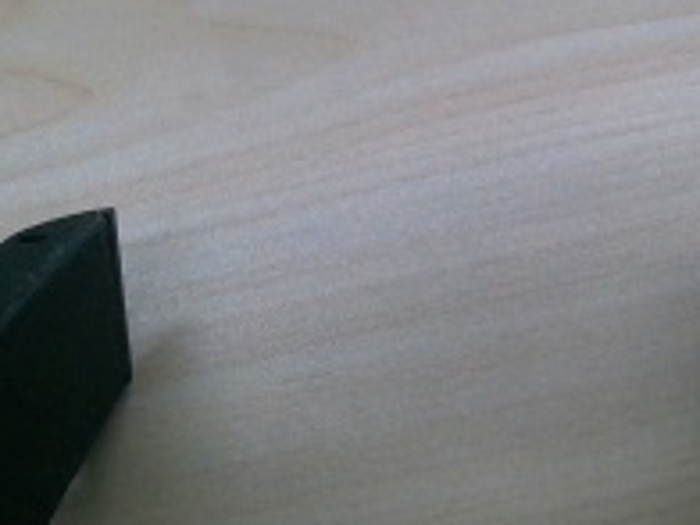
Q1. Estimate, in the real 3D scene, the distance from the point at (608, 266) to the point at (80, 398). Reply in plain English.
A1. Between the point at (608, 266) and the point at (80, 398), the distance is 2.8 inches.

Q2. Estimate, in the real 3D scene, the distance from the point at (169, 323) to the point at (676, 44). Reply in plain English.
A2. Between the point at (169, 323) and the point at (676, 44), the distance is 3.6 inches.

Q3. Estimate, in the real 3D scene, the distance from the point at (301, 355) to the point at (216, 173). Reply in plain English.
A3. Between the point at (301, 355) and the point at (216, 173), the distance is 1.2 inches.

Q4. I want to know how far the point at (216, 173) is from the camera. Reply in plain English.
A4. The point at (216, 173) is at a depth of 4.6 inches.

